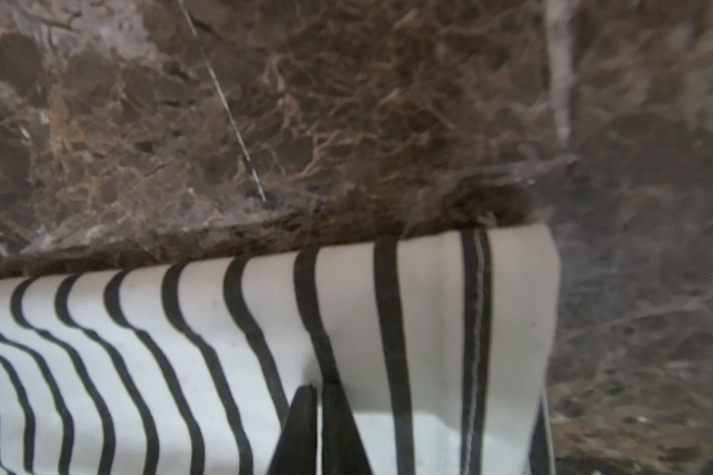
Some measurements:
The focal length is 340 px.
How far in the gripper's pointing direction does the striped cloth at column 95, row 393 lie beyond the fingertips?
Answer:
Roughly 16 mm.
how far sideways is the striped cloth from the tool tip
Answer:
79 mm left, roughly.
